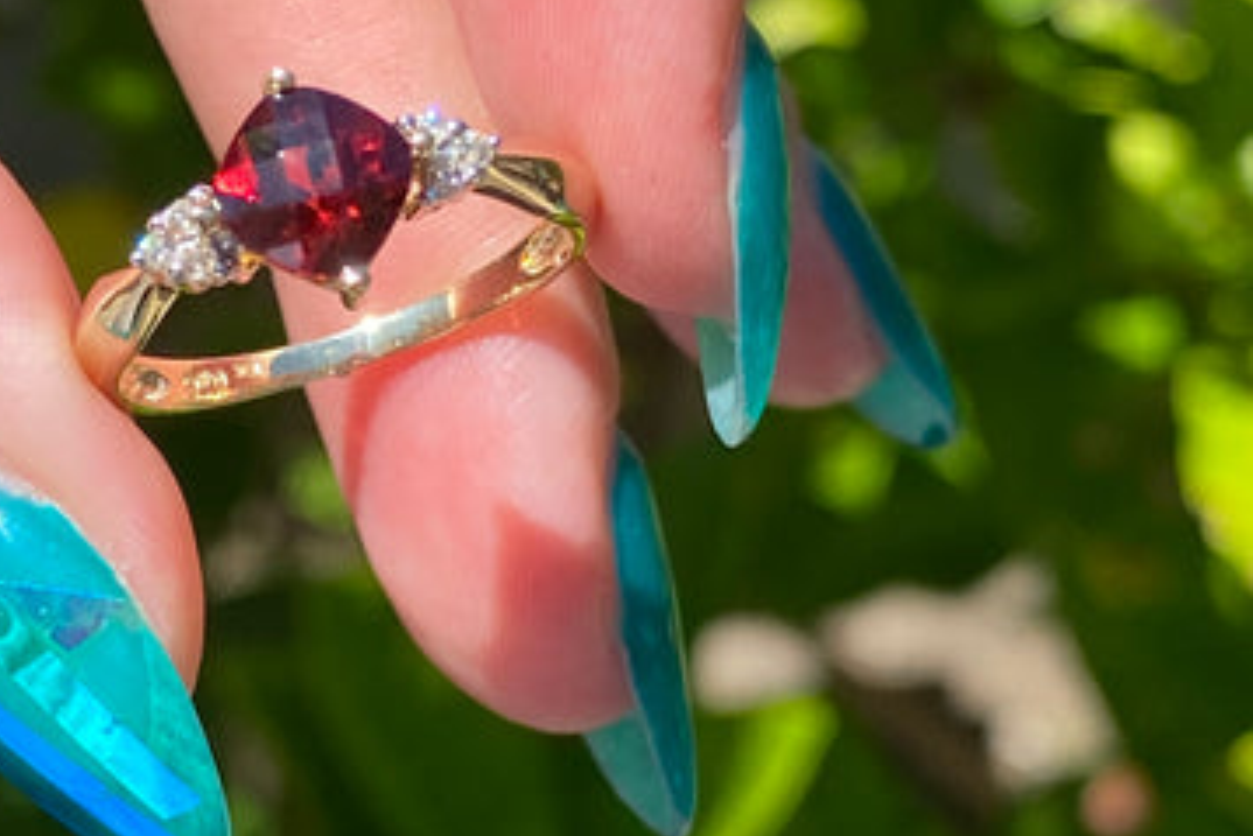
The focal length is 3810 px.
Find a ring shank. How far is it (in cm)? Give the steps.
Pixel: (330, 351)
Edge pixels: (92, 379), (582, 239)
Size in the image = sqrt((582 - 92)^2 + (379 - 239)^2) = 510 px
True size: about 2.0 cm
Depth = focal length * true size / size in the image = 3810 * 2.0 / 510 = 14.9 cm
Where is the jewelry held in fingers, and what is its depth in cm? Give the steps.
Pixel: (320, 236)
Edge pixels: (78, 334), (554, 162)
Size in the image = sqrt((554 - 78)^2 + (334 - 162)^2) = 506 px
True size: about 2.0 cm
Depth = focal length * true size / size in the image = 3810 * 2.0 / 506 = 15.1 cm
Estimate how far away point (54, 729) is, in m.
0.138
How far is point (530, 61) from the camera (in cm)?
15.5
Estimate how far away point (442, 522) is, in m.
0.154
